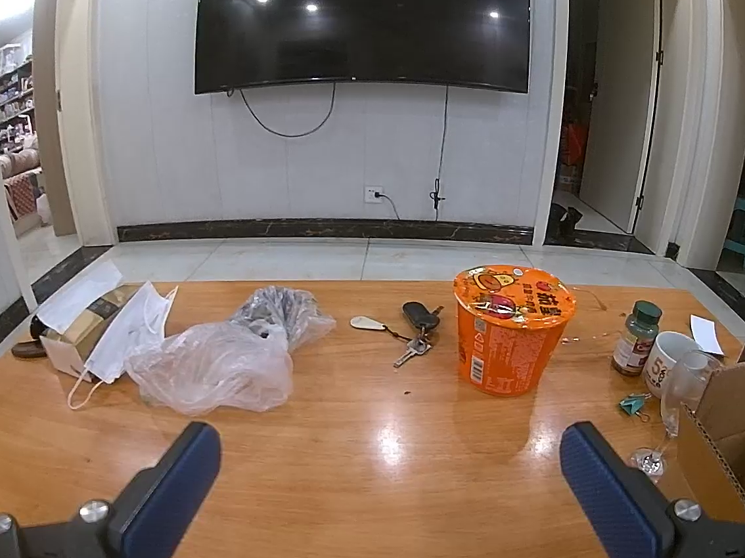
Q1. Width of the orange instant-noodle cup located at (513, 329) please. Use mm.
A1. 118 millimetres.

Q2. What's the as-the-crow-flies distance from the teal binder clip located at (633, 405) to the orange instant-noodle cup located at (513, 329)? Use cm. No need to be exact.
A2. 19 centimetres.

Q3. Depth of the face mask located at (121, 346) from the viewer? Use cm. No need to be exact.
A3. 45 centimetres.

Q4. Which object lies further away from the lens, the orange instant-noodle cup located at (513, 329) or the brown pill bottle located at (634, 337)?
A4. The brown pill bottle.

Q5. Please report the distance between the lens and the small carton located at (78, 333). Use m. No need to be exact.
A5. 0.40 metres.

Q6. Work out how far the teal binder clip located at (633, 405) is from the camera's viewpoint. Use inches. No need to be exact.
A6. 16 inches.

